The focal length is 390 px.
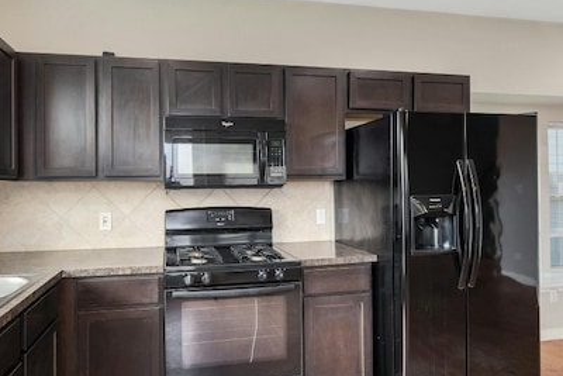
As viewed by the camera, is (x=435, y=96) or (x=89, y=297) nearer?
(x=89, y=297)

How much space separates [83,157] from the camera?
224 cm

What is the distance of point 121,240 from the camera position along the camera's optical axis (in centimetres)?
259

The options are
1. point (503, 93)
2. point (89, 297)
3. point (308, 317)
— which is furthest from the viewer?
point (503, 93)

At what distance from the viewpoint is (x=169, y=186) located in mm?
2321

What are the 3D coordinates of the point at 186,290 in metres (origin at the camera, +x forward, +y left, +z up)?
(2.05, 0.52, -0.55)

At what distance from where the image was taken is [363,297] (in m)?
2.48

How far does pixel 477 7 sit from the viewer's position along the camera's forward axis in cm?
326

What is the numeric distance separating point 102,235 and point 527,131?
277 centimetres

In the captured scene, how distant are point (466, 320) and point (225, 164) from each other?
169 centimetres

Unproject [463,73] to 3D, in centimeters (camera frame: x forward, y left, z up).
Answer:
(343, -149, 95)

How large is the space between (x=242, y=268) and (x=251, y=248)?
0.50m

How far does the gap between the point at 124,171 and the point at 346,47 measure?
6.39 ft

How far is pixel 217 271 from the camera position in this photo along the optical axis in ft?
6.90

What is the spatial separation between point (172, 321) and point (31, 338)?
69cm

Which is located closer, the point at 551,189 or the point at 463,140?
the point at 463,140

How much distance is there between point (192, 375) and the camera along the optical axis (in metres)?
2.09

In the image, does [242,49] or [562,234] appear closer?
[242,49]

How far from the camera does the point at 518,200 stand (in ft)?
8.22

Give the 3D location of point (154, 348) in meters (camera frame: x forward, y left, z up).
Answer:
(2.05, 0.70, -0.87)

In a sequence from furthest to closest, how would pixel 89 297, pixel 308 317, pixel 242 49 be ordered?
pixel 242 49, pixel 308 317, pixel 89 297

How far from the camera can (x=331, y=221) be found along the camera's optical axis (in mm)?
3068

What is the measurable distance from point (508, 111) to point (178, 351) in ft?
11.8
